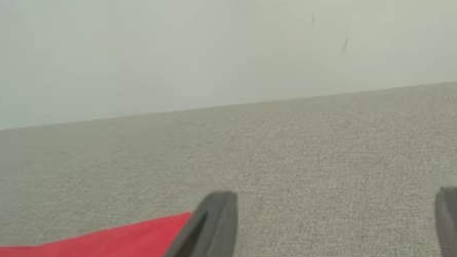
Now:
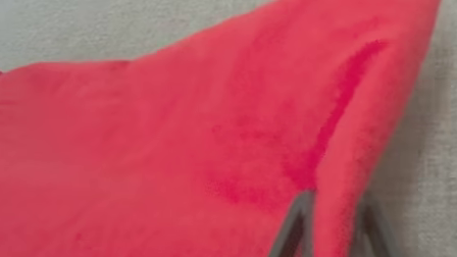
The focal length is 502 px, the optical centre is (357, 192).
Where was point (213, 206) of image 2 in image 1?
out of view
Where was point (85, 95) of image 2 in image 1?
out of view
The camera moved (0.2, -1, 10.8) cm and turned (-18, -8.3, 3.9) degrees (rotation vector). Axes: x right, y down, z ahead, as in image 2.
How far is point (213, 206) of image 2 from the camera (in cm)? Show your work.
Same point in image 1: out of view, so can't triangulate
Depth by eye ≈ 12.0 cm
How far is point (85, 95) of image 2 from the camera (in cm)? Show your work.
Same point in image 1: out of view, so can't triangulate
Depth by eye ≈ 15.9 cm
